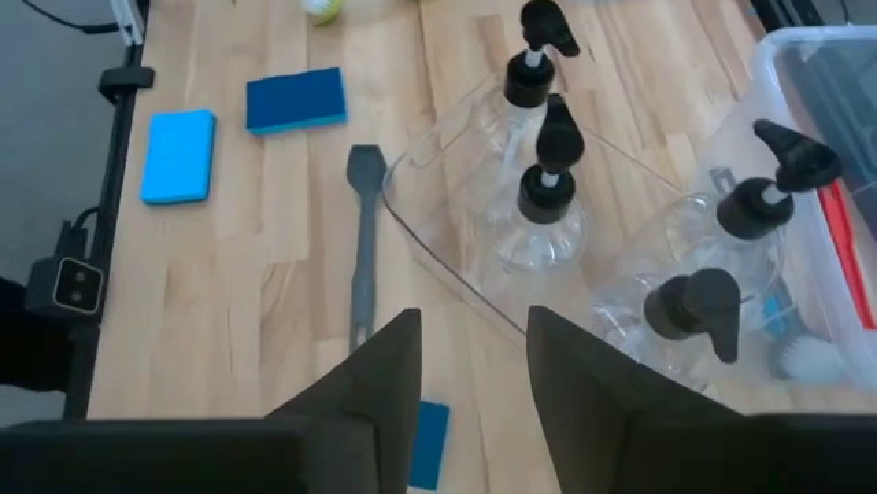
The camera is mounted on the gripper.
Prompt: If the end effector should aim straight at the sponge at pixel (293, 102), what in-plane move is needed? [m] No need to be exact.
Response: left: 0.16 metres, up: 0.04 metres

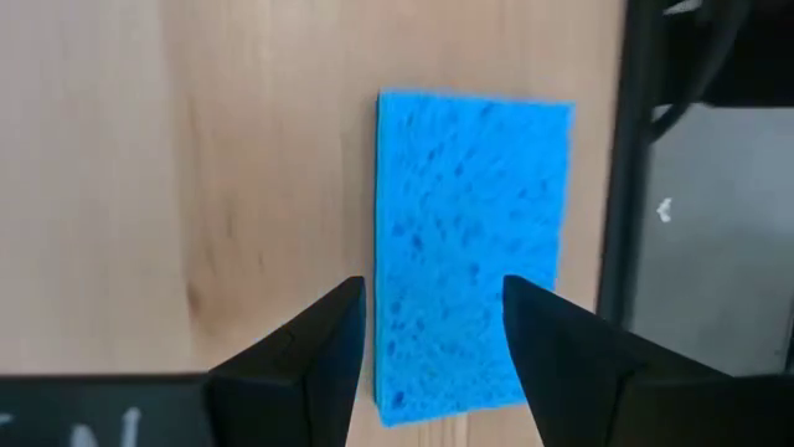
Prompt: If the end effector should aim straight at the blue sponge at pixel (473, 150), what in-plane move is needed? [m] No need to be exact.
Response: right: 0.01 metres, up: 0.04 metres

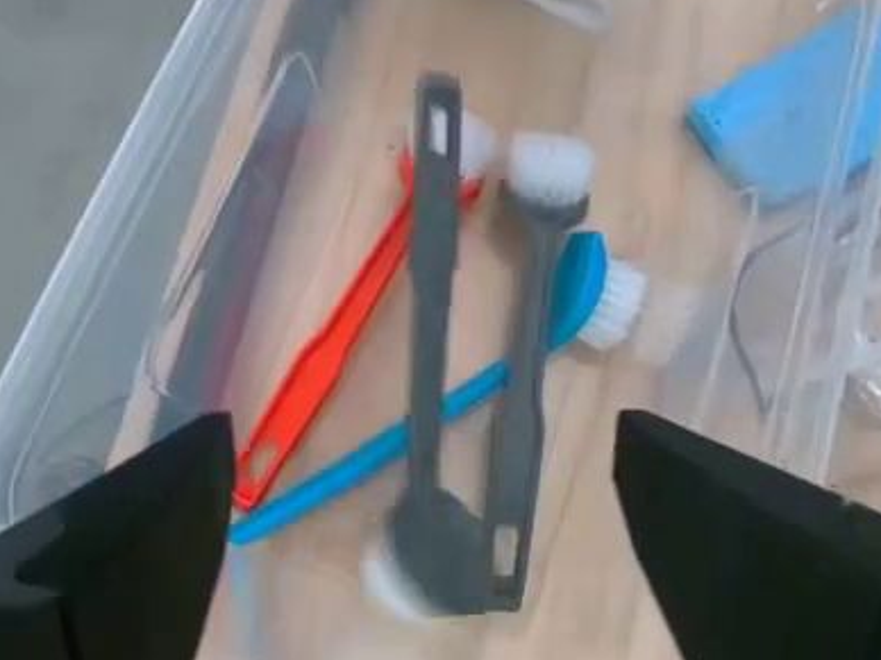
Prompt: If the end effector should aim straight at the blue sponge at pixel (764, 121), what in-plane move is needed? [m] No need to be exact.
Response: right: 0.17 metres, up: 0.03 metres

